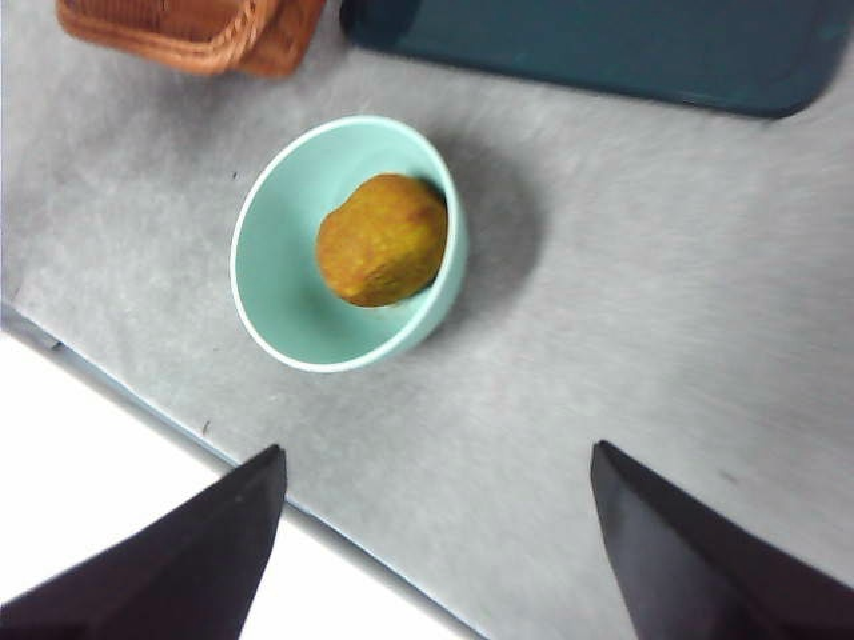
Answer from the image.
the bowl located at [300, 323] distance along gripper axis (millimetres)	176
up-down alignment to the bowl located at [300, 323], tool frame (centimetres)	4 down
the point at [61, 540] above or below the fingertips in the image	below
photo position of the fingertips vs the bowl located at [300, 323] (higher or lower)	lower
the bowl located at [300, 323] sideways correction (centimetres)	7 to the left
